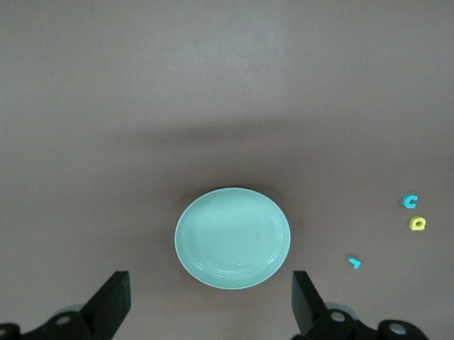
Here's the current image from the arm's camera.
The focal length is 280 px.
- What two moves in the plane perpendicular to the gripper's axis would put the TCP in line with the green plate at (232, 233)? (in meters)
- right: 0.015 m, down: 0.073 m
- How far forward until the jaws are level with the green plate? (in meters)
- 0.318 m
